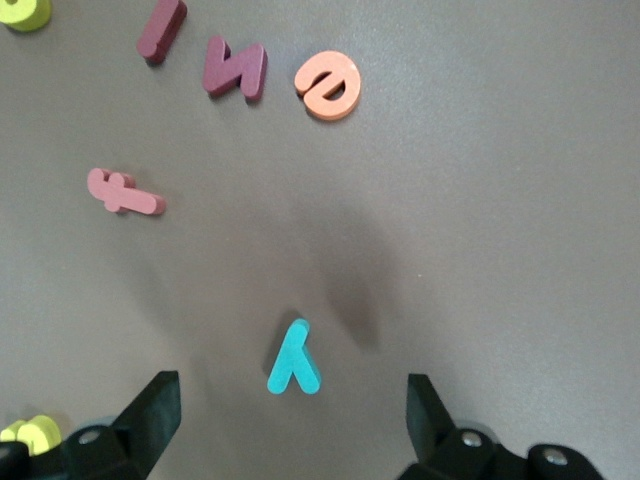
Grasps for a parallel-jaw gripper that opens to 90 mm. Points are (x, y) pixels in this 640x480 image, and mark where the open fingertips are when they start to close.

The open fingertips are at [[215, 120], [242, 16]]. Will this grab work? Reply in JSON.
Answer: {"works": true}

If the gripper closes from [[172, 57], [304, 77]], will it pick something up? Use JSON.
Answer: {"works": false, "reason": "blocked"}

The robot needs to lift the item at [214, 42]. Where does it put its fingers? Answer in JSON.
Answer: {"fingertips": [[232, 18], [243, 123]]}

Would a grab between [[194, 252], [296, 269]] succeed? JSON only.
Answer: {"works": false, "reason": "misses"}

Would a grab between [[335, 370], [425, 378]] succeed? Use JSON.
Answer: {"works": false, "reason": "misses"}

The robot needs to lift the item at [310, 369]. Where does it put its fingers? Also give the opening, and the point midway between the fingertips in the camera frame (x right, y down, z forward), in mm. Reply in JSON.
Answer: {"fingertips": [[248, 351], [343, 352]], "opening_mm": 44, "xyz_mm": [-12, 51, 178]}

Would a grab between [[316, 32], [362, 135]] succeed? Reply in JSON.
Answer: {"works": true}

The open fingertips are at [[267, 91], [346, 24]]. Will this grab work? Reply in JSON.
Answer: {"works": false, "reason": "slips"}

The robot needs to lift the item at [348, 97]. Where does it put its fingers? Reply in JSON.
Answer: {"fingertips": [[264, 145], [397, 26]]}

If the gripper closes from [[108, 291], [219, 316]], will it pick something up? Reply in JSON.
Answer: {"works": false, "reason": "misses"}

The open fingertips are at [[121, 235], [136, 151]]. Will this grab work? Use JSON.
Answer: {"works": true}

